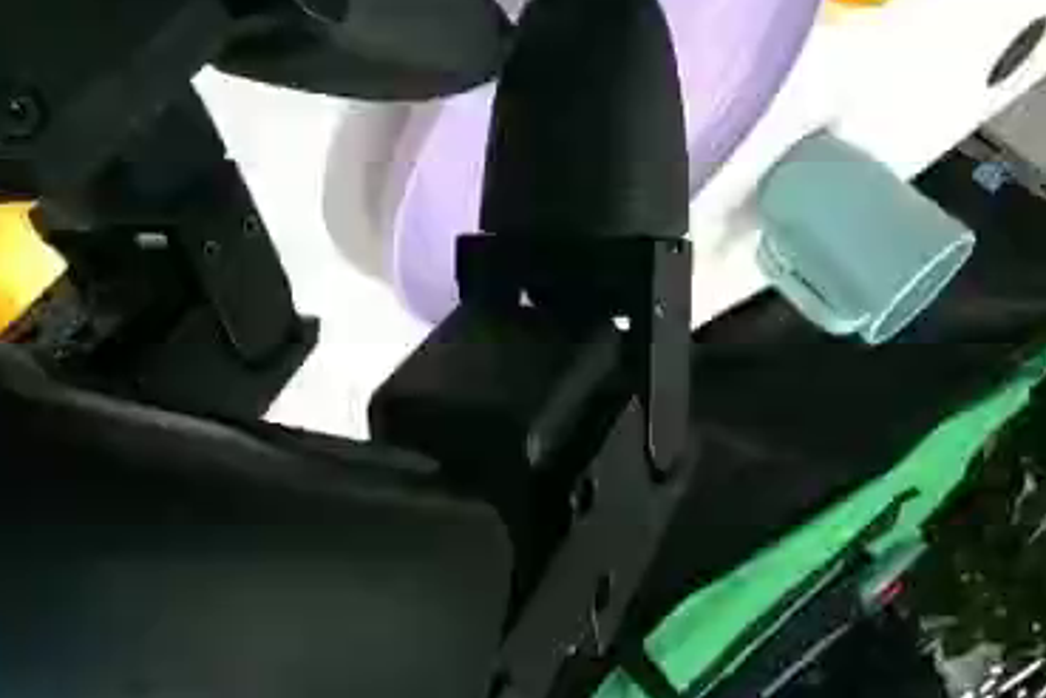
Query: How wide is the teal mug, so I know how far to open the claw? Measure in cm. Round it. Tell me briefly.
Result: 11 cm
Query: hey which is further back, the green cloth or the teal mug
Answer in a sentence.
Result: The green cloth lies farther out.
